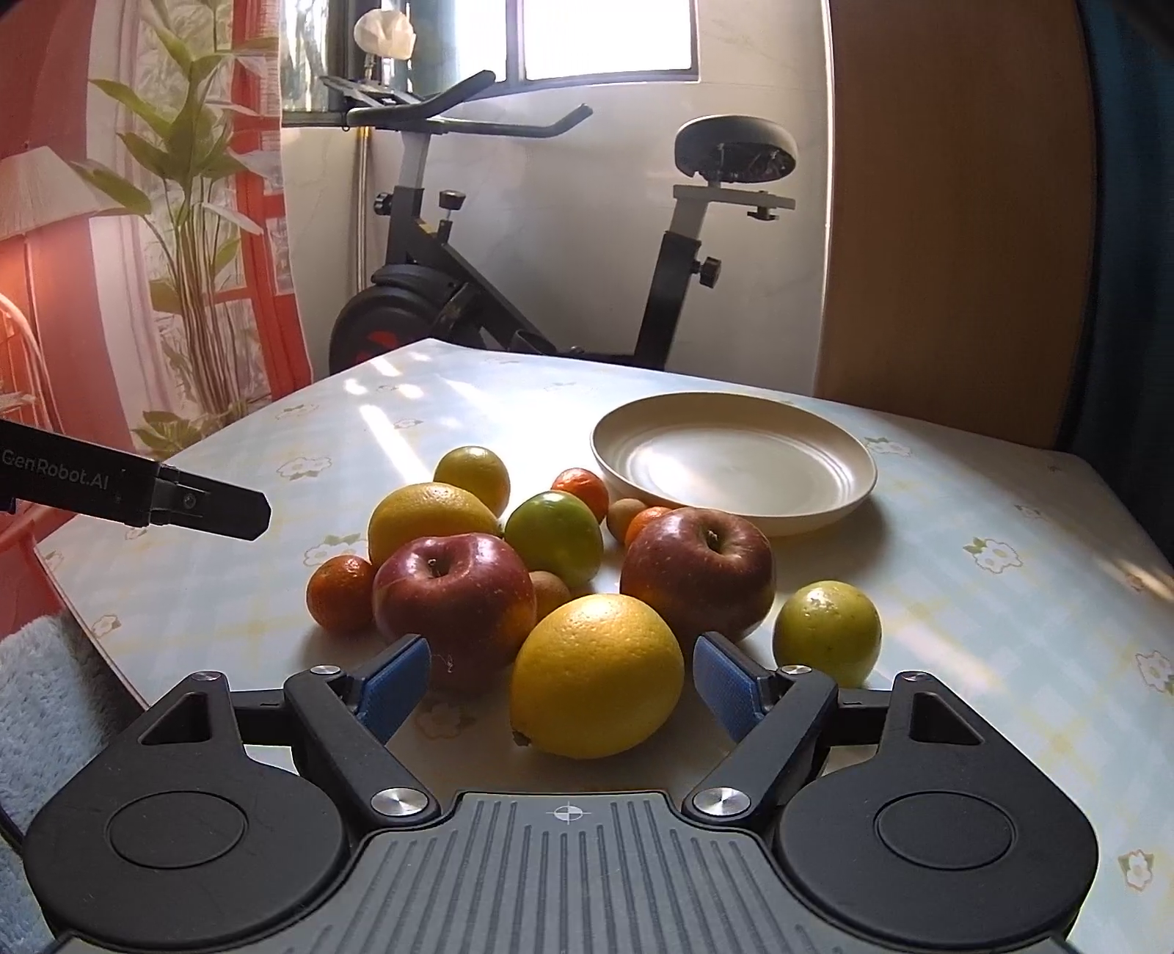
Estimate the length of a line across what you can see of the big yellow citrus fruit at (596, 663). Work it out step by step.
Real size ≈ 5.6 cm
Edges: (596, 594), (596, 758)
Size in pixels = 758 - 594 = 164 px
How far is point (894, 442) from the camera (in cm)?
42.1
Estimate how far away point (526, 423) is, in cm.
45.8
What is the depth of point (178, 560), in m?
0.296
